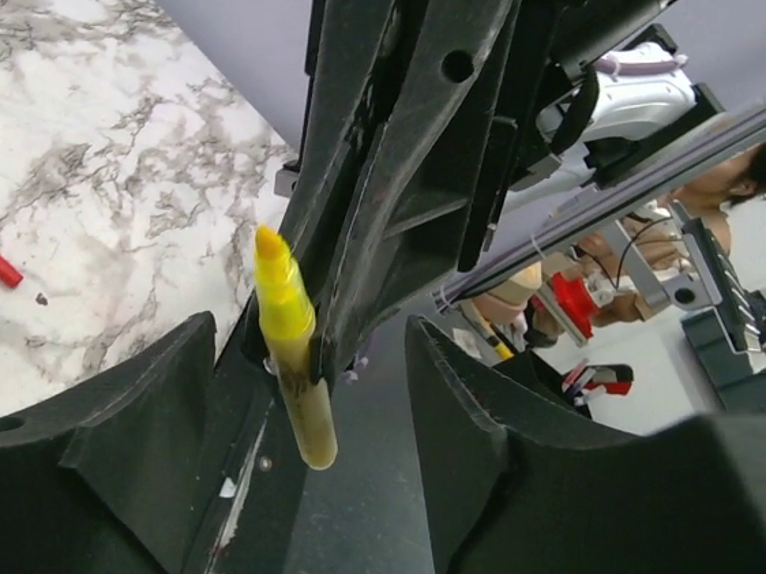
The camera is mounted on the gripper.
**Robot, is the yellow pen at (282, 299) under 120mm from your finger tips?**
yes

